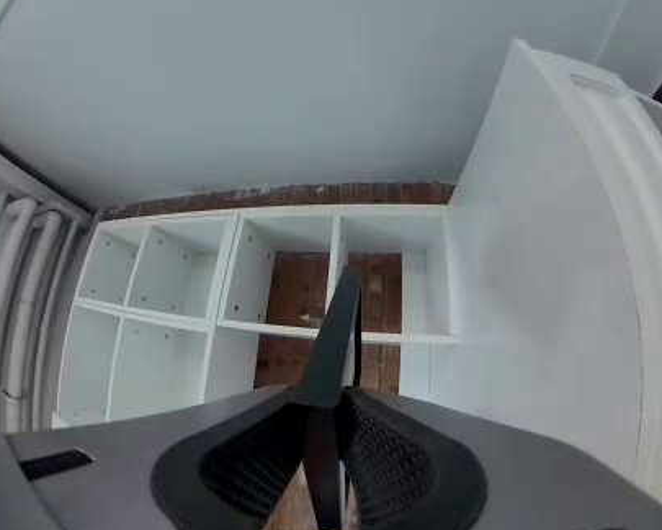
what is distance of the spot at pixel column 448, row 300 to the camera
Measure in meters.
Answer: 0.476 meters
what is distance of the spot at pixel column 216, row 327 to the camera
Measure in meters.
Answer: 0.532 meters
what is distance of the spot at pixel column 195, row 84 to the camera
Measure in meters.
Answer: 0.554 meters
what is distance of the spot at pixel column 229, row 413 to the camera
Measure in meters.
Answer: 0.071 meters
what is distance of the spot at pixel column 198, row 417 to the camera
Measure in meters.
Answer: 0.066 meters
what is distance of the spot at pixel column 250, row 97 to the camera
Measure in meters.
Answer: 0.610 meters
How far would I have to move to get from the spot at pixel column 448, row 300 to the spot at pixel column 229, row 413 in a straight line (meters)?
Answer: 0.489 meters
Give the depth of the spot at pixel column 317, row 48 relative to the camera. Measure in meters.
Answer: 0.474 meters
